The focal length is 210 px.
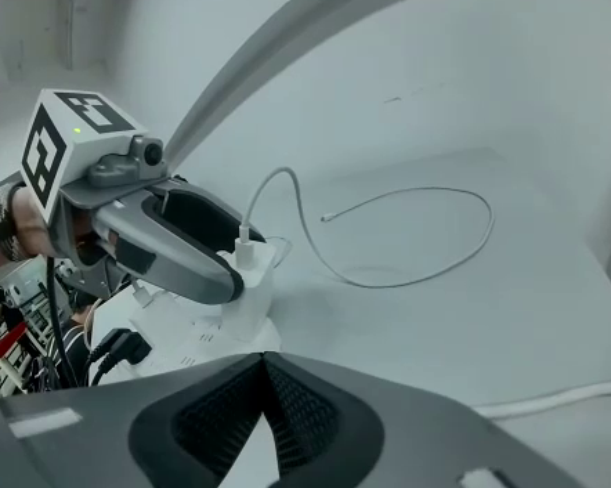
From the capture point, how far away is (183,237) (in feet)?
0.357

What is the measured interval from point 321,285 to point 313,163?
0.906 metres

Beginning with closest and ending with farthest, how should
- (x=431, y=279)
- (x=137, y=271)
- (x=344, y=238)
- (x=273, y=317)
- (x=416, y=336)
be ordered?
(x=137, y=271), (x=416, y=336), (x=431, y=279), (x=273, y=317), (x=344, y=238)

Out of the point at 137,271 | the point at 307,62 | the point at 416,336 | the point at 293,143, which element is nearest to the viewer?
the point at 137,271

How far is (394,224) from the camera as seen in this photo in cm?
32.6

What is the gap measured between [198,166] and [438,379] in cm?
197.2

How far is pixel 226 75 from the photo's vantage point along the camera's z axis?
2.935 feet

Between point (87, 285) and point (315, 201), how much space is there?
1.978 ft

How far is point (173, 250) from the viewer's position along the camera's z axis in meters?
0.097

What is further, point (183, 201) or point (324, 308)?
point (324, 308)

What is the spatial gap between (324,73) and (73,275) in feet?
3.454

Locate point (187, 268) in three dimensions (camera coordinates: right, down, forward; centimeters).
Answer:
(-6.2, 1.3, 9.7)

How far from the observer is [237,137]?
1.219 m

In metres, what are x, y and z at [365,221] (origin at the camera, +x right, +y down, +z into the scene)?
(0.109, -0.040, 0.376)

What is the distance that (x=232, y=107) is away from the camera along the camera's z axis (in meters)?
1.105

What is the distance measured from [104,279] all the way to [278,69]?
3.766 ft

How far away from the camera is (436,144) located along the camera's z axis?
70.8 cm

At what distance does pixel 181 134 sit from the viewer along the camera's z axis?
1.401 metres

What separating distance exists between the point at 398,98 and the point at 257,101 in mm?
728

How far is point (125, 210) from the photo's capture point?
9.5 centimetres

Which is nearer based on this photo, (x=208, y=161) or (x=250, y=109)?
(x=250, y=109)

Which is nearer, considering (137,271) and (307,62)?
(137,271)

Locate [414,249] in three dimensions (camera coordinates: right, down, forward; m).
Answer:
(0.134, 0.006, 0.249)
